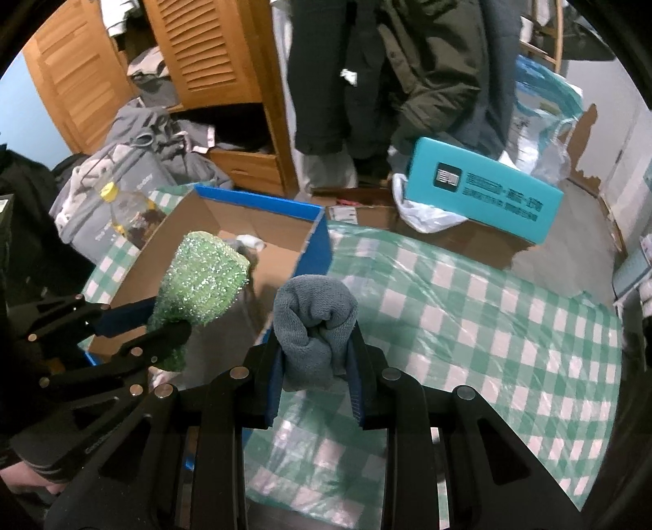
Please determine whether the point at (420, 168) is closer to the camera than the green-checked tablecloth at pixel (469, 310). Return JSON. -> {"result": false}
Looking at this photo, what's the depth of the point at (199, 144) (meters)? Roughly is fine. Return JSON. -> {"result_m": 0.86}
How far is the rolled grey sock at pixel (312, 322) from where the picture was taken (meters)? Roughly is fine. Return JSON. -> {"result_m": 0.10}
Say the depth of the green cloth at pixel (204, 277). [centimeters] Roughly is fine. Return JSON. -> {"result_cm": 15}
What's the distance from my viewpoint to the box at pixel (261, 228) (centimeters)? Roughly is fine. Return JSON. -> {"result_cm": 36}
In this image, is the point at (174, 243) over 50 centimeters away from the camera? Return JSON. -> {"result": false}
